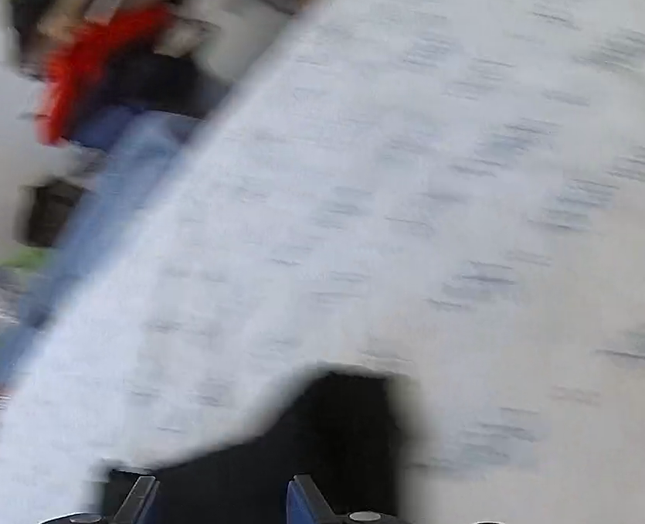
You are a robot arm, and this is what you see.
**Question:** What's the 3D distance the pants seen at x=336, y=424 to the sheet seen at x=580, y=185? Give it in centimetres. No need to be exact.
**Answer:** 13 centimetres

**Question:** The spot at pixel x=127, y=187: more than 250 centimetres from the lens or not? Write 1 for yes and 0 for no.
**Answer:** 0

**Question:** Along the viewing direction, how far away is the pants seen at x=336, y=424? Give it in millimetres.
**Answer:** 214 millimetres

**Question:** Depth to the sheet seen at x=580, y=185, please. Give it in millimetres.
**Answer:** 199 millimetres

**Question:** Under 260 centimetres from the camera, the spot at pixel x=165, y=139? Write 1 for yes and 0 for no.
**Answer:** 1

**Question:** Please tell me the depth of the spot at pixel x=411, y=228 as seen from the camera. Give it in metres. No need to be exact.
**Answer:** 0.27 metres

